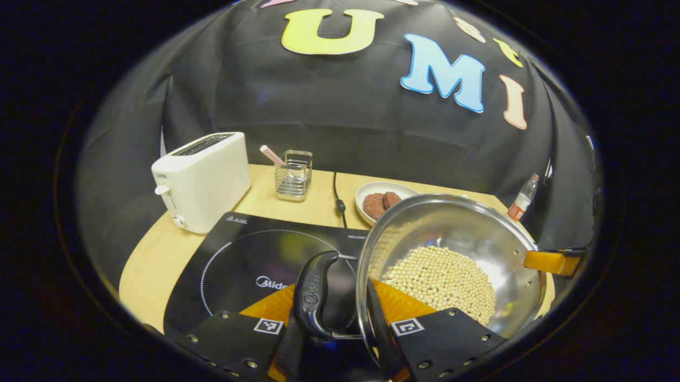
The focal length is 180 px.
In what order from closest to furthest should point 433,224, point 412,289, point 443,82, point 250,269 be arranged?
point 412,289 < point 250,269 < point 433,224 < point 443,82

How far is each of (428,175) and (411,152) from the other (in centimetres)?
13.7

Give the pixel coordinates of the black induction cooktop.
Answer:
(246, 258)

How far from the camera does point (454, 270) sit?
17.3cm

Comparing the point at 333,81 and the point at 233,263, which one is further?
the point at 333,81

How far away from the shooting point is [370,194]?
44.9 centimetres

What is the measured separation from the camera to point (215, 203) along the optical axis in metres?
0.29

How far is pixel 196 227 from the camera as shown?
25.8cm

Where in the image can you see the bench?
[153, 262]

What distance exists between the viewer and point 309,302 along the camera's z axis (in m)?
0.09

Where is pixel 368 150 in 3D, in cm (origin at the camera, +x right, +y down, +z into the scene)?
(10.0, -16.3, 59.5)

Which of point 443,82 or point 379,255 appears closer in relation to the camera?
point 379,255

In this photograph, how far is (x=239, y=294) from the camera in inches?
5.72

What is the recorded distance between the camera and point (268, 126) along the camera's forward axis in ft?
1.75

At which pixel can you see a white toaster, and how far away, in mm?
[202, 180], 246 mm

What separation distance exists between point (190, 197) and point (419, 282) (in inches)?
14.85

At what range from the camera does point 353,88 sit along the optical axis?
463 mm

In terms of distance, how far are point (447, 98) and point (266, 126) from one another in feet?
2.14

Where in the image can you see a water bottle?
[523, 197]

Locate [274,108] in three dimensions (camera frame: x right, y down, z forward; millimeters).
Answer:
(-218, -313, 495)

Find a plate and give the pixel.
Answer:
(372, 190)

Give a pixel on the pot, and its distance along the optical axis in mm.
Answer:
(461, 258), 190 mm

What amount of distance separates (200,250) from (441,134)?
764 millimetres
